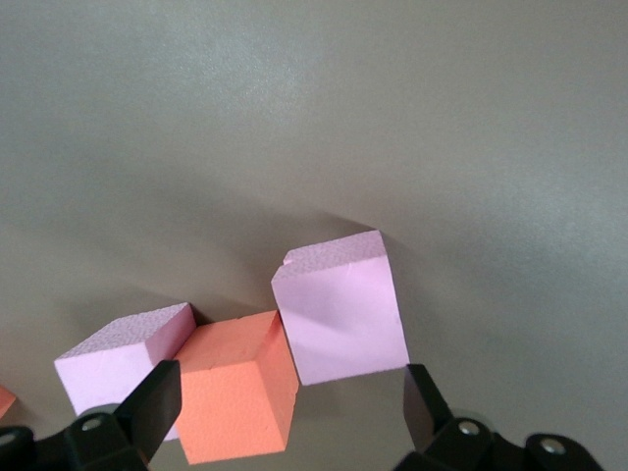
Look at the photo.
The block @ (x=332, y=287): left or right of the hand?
right
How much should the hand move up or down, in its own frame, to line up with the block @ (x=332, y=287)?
up: 3.6 centimeters
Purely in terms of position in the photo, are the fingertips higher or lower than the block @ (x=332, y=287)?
lower
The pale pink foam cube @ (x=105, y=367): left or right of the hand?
left
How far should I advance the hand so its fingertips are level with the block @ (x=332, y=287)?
about 3.1 centimeters
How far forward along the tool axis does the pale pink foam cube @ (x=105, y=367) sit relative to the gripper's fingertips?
about 4.9 centimeters
